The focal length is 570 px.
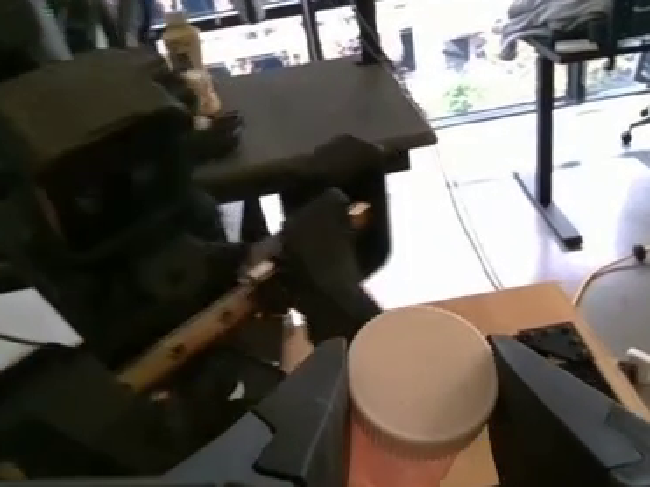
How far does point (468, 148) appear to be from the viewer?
319.9 cm

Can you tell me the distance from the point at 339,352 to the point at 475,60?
3.562m

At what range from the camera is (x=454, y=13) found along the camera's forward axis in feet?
10.607

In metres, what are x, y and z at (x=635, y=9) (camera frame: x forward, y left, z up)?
(1.725, -0.975, 0.737)

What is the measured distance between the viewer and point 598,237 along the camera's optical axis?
2245 millimetres

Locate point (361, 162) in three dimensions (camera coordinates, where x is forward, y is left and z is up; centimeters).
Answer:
(21.2, -1.4, 3.0)

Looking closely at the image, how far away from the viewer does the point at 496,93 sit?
3.452m

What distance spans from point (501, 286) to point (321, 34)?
1844 millimetres

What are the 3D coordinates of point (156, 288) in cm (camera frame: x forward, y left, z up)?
(18.0, 5.2, -1.4)

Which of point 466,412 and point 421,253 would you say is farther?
point 421,253

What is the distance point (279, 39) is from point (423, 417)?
3.325 metres

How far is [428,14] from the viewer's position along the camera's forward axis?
127.71 inches

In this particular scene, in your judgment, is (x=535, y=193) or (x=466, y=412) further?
(x=535, y=193)

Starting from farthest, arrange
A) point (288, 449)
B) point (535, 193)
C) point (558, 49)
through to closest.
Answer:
point (535, 193) > point (558, 49) > point (288, 449)

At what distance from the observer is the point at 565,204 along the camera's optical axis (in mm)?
2504

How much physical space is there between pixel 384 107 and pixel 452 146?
7.985 feet

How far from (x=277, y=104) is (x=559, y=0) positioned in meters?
1.481

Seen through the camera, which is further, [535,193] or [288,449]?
[535,193]

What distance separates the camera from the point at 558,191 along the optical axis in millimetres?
2623

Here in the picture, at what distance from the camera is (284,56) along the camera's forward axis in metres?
3.235

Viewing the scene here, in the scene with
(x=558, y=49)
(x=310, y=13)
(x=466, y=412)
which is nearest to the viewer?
(x=466, y=412)

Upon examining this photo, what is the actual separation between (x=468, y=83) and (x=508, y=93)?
0.870 ft

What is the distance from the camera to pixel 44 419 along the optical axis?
14.5 cm
